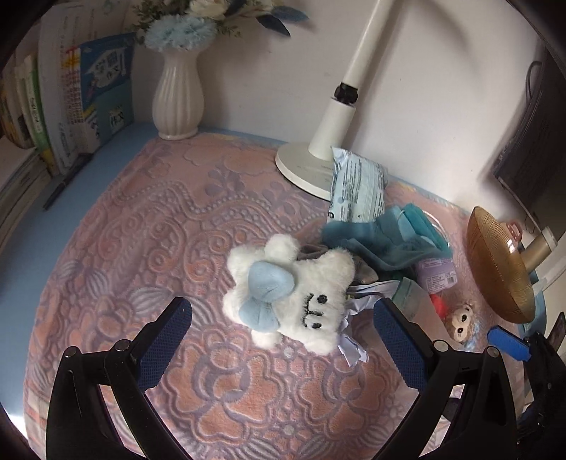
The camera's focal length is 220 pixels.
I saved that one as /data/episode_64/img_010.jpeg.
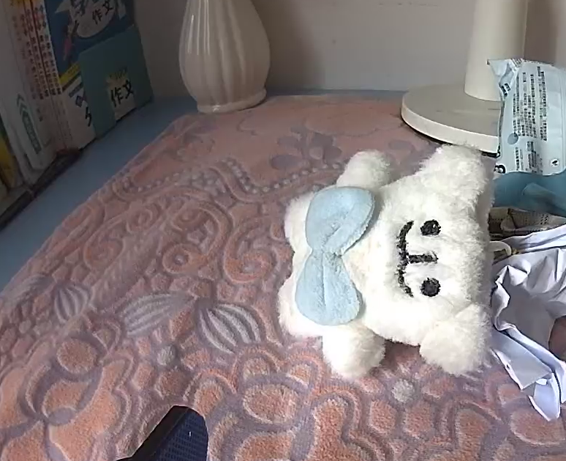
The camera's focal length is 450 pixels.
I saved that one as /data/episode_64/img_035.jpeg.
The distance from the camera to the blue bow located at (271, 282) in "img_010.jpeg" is 12.9cm.
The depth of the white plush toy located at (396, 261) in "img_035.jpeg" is 13.9cm.
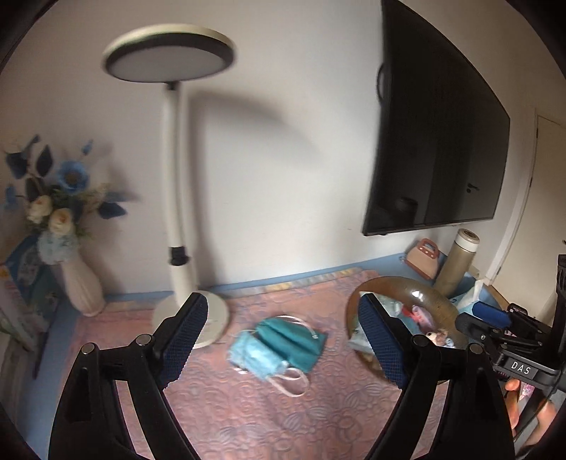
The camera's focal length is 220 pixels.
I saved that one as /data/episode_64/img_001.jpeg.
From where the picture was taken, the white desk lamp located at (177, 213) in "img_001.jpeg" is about 33.1cm away.
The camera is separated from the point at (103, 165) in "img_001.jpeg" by 28.7cm.
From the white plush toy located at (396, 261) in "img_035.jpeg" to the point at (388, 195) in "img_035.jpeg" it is 2.3cm.
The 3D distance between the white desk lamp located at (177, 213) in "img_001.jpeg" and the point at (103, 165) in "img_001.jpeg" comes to 18.8cm.
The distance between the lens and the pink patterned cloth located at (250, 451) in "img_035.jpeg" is 14.2cm.
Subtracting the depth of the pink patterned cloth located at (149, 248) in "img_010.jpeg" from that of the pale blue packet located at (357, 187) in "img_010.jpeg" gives 6.7cm.
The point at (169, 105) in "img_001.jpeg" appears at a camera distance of 25.2cm.
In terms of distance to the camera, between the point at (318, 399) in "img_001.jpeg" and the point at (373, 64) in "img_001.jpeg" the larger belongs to the point at (373, 64) in "img_001.jpeg".
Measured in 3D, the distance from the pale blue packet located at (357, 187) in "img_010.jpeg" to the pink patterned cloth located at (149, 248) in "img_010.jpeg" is 23.2cm.
